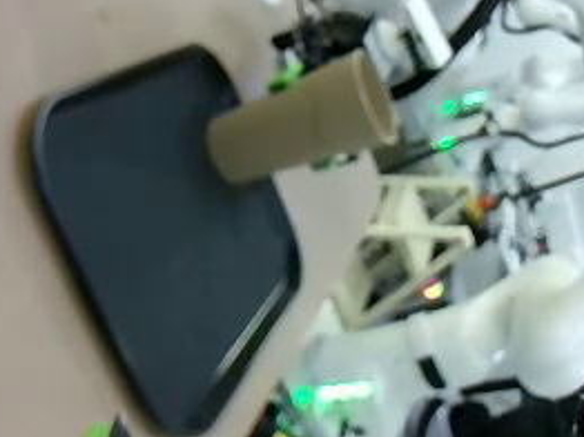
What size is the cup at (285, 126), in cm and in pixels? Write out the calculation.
Physical size ≈ 17.1 cm
Opposite edges: (211, 151), (388, 92)
Size in pixels = √((388 − 211)² + (151 − 92)²) = 187 px
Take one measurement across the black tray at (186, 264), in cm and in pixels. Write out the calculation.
Physical size ≈ 26.1 cm
Opposite edges: (109, 79), (237, 381)
Size in pixels = √((237 − 109)² + (381 − 79)²) = 328 px
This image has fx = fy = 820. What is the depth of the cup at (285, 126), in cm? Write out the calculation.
Depth = focal length × physical size ÷ size in pixels = 820 × 17.1 ÷ 187 = 75.0 cm
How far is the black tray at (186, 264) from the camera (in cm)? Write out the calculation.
Depth = focal length × physical size ÷ size in pixels = 820 × 26.1 ÷ 328 = 65.2 cm
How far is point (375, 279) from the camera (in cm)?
250.3
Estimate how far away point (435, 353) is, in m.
1.050
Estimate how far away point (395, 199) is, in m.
2.318
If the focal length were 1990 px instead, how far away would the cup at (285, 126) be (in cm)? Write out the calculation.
Depth = focal length × physical size ÷ size in pixels = 1990 × 17.1 ÷ 187 = 182.0 cm
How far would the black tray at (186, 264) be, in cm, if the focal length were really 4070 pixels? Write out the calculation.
Depth = focal length × physical size ÷ size in pixels = 4070 × 26.1 ÷ 328 = 323.9 cm
